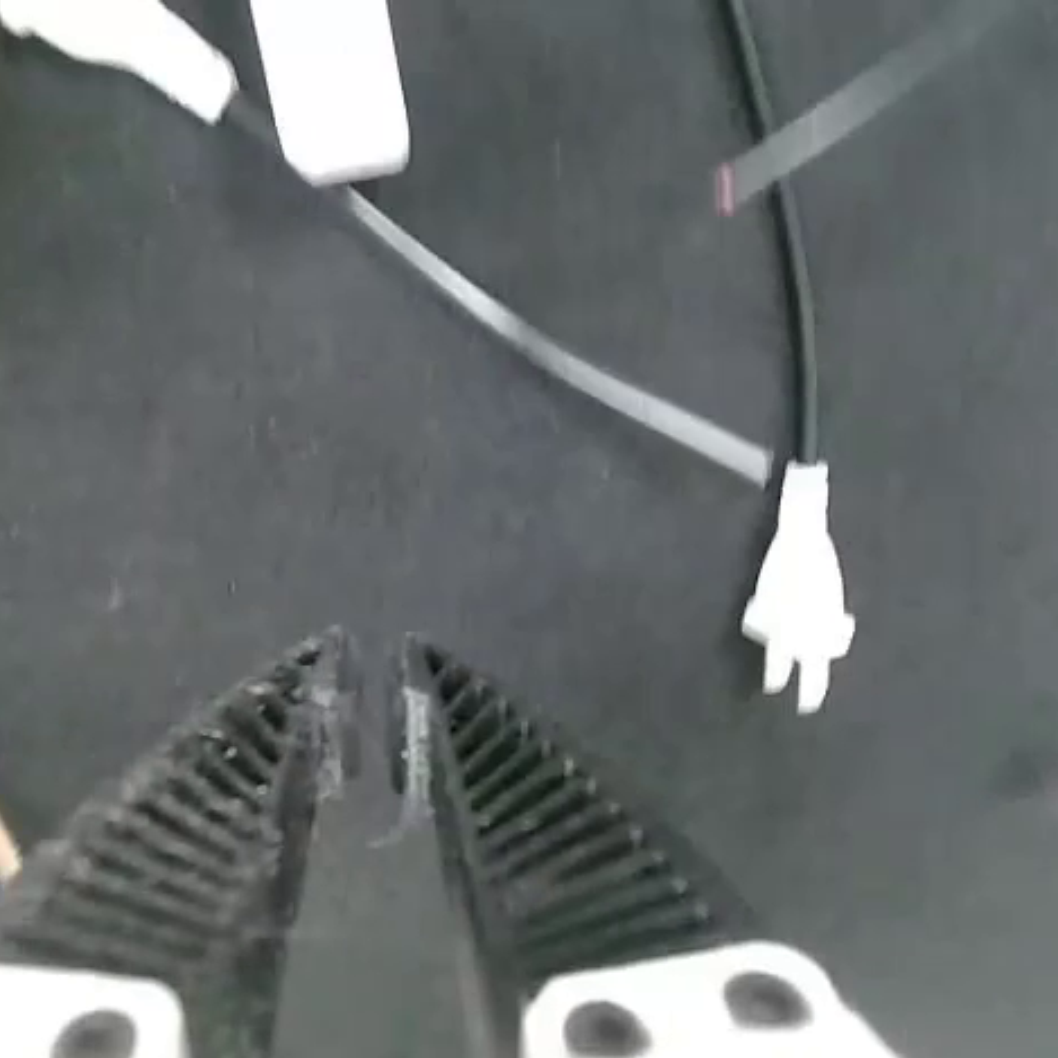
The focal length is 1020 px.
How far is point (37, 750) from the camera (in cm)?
24.8
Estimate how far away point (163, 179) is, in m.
0.197
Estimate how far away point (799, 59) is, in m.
0.196
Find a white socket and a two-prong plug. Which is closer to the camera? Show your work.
White socket: pixel (323, 82), depth: about 18.9 cm
Two-prong plug: pixel (799, 601), depth: about 24.0 cm
Comparison: 18.9 < 24.0
Closer: white socket
